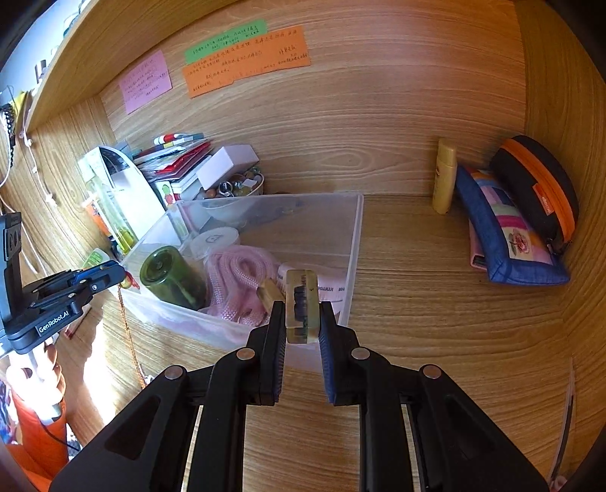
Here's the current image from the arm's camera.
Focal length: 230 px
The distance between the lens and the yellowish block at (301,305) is 11.1cm.
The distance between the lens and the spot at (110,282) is 16.8cm.
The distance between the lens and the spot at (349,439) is 13.0cm.
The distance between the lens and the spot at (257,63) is 24.7cm.
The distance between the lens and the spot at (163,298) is 16.4cm.
